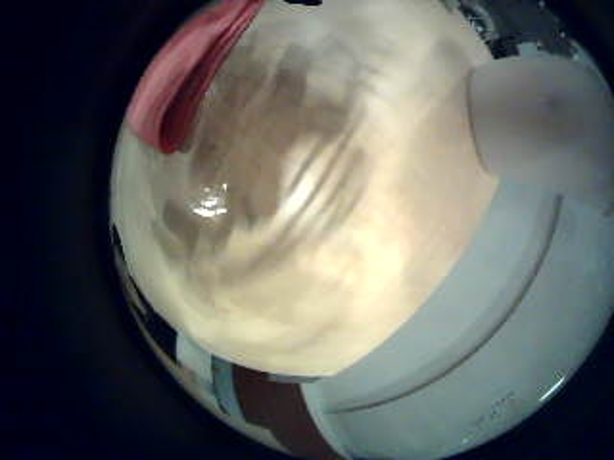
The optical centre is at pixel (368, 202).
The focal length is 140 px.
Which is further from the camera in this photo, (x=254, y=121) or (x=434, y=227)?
(x=434, y=227)

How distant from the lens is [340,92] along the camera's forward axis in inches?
3.06

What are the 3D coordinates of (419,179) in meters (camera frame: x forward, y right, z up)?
(0.122, 0.045, 0.021)

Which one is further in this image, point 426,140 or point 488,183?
point 488,183

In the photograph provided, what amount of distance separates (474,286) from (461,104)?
0.650 metres

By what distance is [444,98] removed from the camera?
11.0 centimetres

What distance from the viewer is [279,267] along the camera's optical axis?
9.3 centimetres

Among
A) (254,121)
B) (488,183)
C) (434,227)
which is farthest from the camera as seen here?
(488,183)

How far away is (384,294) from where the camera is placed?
15.1 cm

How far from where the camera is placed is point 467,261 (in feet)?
1.725

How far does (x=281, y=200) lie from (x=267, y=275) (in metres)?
0.064

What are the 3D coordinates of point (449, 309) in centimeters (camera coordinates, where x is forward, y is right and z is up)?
(47.0, 34.7, -45.7)

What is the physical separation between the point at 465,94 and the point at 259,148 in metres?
0.204

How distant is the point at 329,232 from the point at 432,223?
0.108 meters

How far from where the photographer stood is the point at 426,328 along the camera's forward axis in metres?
0.485

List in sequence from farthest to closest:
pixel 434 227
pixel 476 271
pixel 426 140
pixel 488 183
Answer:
pixel 476 271 → pixel 488 183 → pixel 434 227 → pixel 426 140

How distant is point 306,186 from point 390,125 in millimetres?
74

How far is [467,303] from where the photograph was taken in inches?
17.02

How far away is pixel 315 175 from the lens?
0.088 meters

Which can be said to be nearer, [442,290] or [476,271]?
[476,271]

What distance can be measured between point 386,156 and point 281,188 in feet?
0.250

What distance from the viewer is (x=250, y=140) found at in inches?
2.57

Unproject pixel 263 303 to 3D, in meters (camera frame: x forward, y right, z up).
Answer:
(0.095, -0.096, -0.093)
